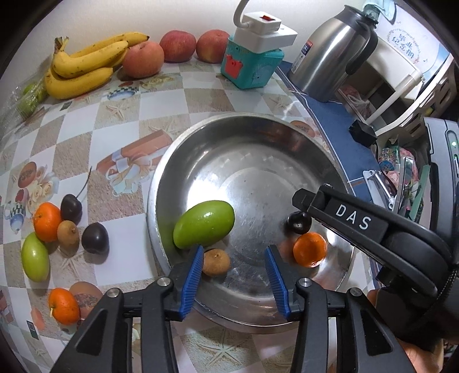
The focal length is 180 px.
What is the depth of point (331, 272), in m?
0.170
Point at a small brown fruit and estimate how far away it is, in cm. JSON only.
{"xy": [216, 262], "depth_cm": 13.9}
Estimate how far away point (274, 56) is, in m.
0.202
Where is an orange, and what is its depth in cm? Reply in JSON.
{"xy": [310, 249], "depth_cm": 16.0}
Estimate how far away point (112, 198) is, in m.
0.151
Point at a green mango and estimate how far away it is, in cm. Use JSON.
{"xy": [204, 224], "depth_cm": 13.7}
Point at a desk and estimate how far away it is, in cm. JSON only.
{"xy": [120, 132], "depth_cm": 17.4}
